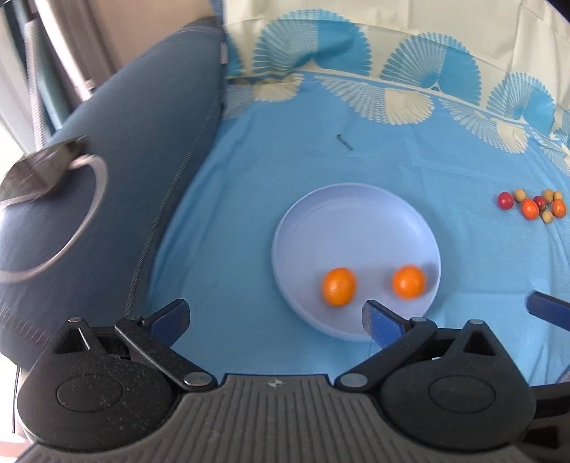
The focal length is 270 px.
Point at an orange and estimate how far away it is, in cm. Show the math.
Pixel: (339, 285)
Edge pixels: (339, 268), (339, 306)
Size in pixels = 306 - 268 = 38 px
Physical size ≈ 3.9 cm
Depth = focal length * physical size / size in pixels = 270 * 3.9 / 38 = 27.7 cm
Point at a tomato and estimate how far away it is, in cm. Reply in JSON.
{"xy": [503, 203], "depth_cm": 31.2}
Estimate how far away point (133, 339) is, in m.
0.076
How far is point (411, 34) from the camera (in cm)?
38.3
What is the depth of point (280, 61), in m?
0.465
